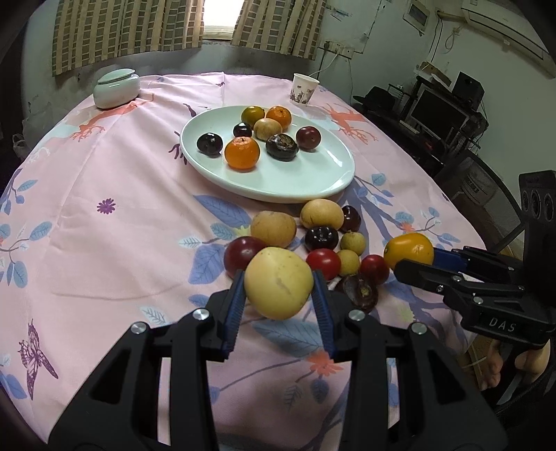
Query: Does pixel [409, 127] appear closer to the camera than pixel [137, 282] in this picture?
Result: Nope
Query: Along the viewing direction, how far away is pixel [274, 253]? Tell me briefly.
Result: By my estimate, pixel [274, 253] is 11.1 cm from the camera.
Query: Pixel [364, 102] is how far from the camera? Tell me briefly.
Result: The distance between the lens and pixel [364, 102] is 116.2 cm.
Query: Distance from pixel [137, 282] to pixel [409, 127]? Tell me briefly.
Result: Between pixel [409, 127] and pixel [137, 282], the distance is 138.0 cm.
